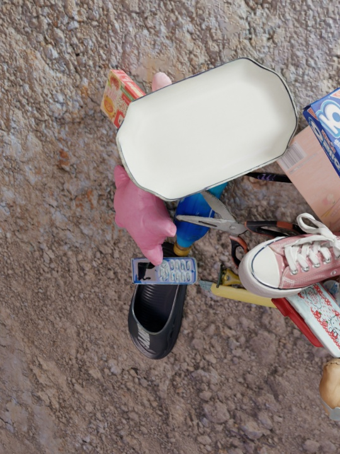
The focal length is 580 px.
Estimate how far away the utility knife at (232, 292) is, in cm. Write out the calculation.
Opposite edges: (200, 286), (271, 302)
True size parallel to the image plane ≈ 13.1 cm
Size in the image = √((271 - 200)² + (302 - 286)²) = 73 px
Depth = focal length × true size / size in the image = 580 × 13.1 / 73 = 104.1 cm
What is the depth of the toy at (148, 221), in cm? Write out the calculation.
Opposite edges: (114, 168), (173, 236)
True size parallel to the image plane ≈ 15.6 cm
Size in the image = √((173 - 114)² + (236 - 168)²) = 90 px
Depth = focal length × true size / size in the image = 580 × 15.6 / 90 = 100.5 cm
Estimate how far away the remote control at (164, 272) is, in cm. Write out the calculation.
Opposite edges: (131, 270), (197, 270)
True size parallel to the image plane ≈ 11.8 cm
Size in the image = 197 - 131 = 66 px
Depth = focal length × true size / size in the image = 580 × 11.8 / 66 = 103.7 cm
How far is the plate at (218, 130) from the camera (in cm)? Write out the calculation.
Opposite edges: (121, 163), (291, 94)
True size parallel to the image plane ≈ 27.1 cm
Size in the image = √((291 - 121)² + (163 - 94)²) = 183 px
Depth = focal length × true size / size in the image = 580 × 27.1 / 183 = 85.9 cm
